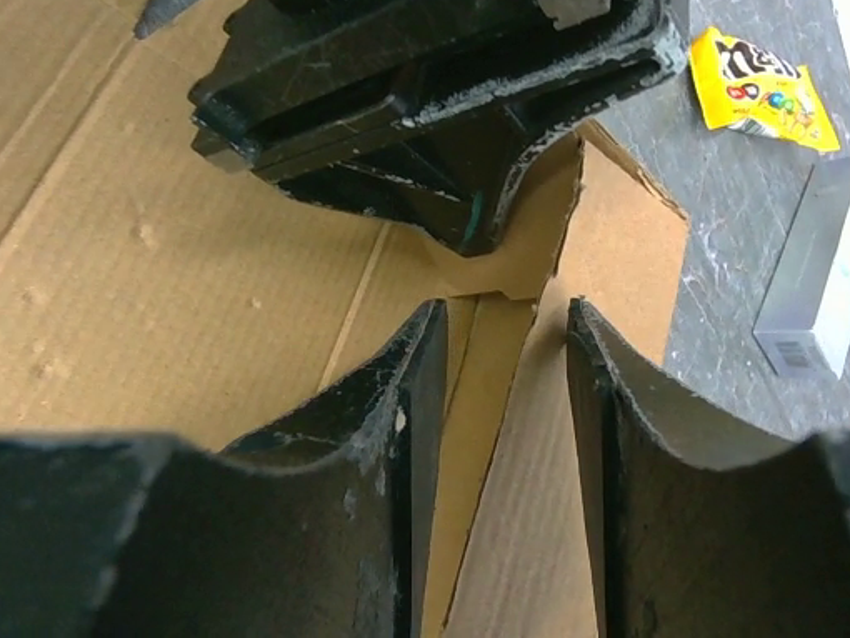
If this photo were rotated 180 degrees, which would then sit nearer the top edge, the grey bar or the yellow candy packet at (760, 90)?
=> the grey bar
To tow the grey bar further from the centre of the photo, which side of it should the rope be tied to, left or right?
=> right
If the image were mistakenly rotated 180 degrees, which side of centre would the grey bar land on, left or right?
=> left
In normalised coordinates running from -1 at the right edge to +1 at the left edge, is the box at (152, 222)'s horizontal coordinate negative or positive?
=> positive
